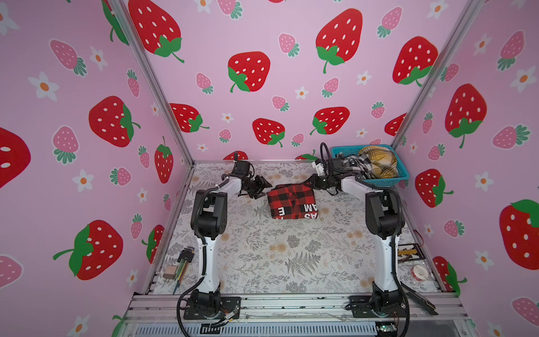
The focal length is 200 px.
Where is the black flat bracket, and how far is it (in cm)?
(421, 300), 75.8 cm
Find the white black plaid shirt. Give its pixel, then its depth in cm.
(360, 163), 109.9 cm
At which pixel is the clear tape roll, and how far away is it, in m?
(418, 272), 0.826 m
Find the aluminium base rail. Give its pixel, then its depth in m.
(258, 309), 0.766 m
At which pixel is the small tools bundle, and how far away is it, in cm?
(186, 257), 85.3 cm
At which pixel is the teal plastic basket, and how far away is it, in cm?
(390, 182), 106.4 cm
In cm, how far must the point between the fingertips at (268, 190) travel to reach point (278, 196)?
8.2
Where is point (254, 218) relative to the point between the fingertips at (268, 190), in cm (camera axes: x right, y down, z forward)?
-6.8, 13.4, -4.6
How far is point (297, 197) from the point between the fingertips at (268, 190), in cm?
15.8
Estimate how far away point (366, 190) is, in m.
0.666
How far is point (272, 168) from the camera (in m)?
1.205
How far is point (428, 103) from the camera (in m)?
0.941
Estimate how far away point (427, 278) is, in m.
0.812
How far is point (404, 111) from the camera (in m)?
1.022
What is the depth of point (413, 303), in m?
0.786
